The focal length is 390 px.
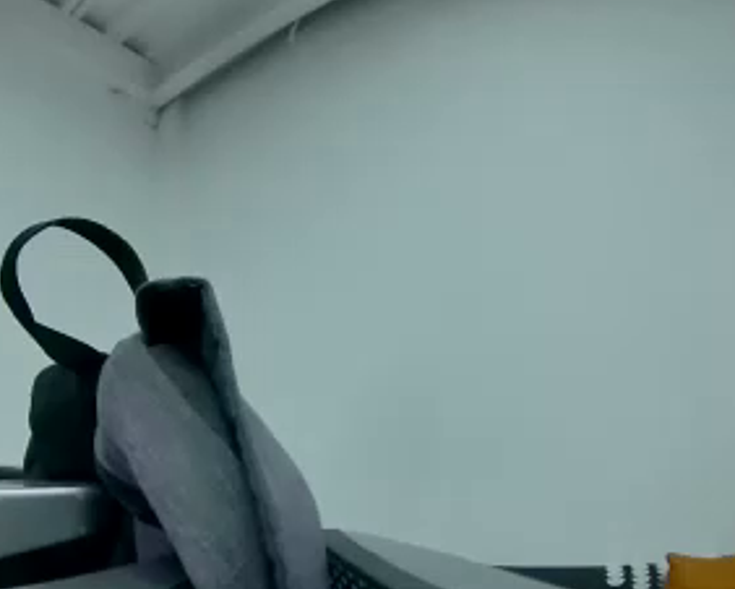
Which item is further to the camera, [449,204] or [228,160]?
[228,160]

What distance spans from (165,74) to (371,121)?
124.4 centimetres

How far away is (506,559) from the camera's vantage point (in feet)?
3.306

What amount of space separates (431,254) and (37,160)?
1.650 meters

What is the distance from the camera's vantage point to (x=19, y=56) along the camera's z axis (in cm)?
128.1

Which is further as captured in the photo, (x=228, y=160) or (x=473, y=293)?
(x=228, y=160)

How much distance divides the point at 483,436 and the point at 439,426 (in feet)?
0.444

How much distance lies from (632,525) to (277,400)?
120.4 centimetres

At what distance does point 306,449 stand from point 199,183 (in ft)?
4.154

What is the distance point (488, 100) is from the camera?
4.150 feet

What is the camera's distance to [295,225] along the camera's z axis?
1.456 metres

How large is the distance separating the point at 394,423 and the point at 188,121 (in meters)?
1.723

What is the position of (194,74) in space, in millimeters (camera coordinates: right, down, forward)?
(-820, -1116, 1737)

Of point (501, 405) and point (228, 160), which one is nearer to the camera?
point (501, 405)

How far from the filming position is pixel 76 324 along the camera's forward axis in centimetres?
131.5

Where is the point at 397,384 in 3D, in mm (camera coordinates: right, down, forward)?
(97, 280, 1217)

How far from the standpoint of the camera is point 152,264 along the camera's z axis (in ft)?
5.388

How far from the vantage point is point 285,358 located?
1.377 meters

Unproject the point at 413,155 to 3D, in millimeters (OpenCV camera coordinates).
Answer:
(159, -474, 1331)

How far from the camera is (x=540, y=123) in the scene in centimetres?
118.9

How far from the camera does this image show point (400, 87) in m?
1.397
